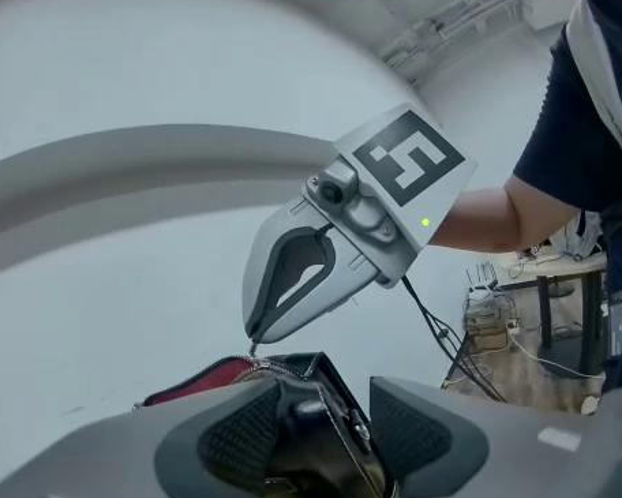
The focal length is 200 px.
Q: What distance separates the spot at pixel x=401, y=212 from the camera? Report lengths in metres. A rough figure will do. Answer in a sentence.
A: The spot at pixel x=401, y=212 sits 0.12 metres from the camera.
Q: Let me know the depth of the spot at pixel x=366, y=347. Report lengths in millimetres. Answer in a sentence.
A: From the viewpoint of this photo, the spot at pixel x=366, y=347 is 741 millimetres away.
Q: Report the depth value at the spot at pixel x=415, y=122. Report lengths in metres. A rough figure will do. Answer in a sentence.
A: Relative to the camera, the spot at pixel x=415, y=122 sits at a depth of 0.12 metres.
